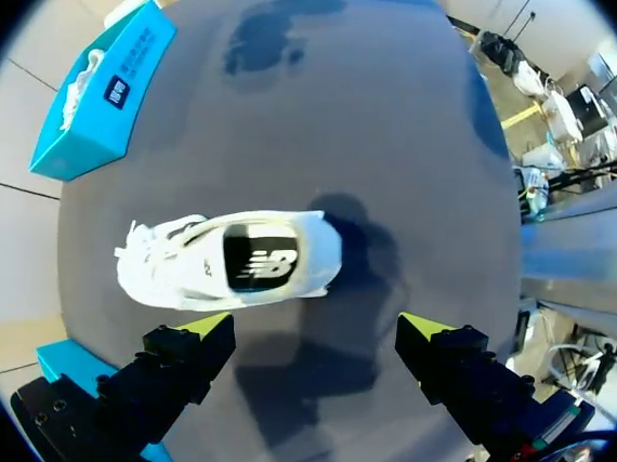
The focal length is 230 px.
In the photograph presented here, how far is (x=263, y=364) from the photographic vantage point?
0.812ft

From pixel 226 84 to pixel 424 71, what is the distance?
0.313 metres

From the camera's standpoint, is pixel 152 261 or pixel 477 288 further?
pixel 477 288

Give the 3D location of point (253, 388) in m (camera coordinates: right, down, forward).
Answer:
(-0.074, 0.209, 0.245)

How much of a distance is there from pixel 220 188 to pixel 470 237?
324 millimetres

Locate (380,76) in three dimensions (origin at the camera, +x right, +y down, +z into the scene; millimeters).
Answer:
(103, -227, 267)

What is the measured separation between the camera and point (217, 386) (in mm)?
249

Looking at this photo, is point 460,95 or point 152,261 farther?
point 460,95

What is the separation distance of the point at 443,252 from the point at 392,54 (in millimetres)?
314

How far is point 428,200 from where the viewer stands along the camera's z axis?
247 mm

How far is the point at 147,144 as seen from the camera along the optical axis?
294 mm

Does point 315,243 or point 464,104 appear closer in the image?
point 315,243

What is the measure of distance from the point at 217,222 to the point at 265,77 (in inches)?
9.77

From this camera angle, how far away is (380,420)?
0.739ft

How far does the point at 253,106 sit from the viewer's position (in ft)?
0.915

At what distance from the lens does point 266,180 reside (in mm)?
267

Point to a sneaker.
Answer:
(226, 261)

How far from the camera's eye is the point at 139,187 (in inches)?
11.31
